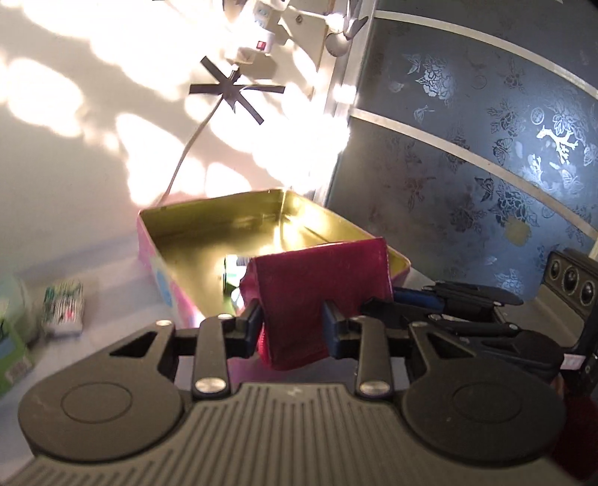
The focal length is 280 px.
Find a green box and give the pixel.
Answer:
(11, 351)

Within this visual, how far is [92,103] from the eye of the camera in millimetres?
286

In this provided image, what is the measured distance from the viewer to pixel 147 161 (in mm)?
411

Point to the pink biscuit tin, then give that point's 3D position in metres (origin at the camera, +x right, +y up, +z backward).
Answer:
[157,262], at (-0.158, -0.024, -0.299)

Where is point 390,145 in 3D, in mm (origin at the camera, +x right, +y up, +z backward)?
(230, 227, -605)

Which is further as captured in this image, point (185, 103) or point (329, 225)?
point (329, 225)

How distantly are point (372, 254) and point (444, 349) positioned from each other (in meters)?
0.089

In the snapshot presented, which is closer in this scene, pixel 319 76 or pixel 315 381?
pixel 315 381

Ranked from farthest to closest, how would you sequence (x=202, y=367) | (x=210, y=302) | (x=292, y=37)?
(x=292, y=37), (x=210, y=302), (x=202, y=367)

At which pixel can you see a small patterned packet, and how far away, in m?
[64,307], 0.237 m

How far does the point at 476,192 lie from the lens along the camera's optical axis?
50.2 centimetres

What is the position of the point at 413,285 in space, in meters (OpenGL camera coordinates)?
(0.215, -0.079, -0.462)

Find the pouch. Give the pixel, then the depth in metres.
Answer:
(321, 295), 0.149 metres

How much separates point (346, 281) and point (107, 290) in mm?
322

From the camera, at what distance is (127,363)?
6.3 cm

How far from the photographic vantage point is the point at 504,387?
4.9cm

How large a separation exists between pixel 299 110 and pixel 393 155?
0.826ft

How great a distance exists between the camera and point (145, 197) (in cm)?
43.9

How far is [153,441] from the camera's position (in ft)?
0.127

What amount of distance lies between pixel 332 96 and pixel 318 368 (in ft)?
2.002

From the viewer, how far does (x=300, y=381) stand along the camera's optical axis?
0.876 ft
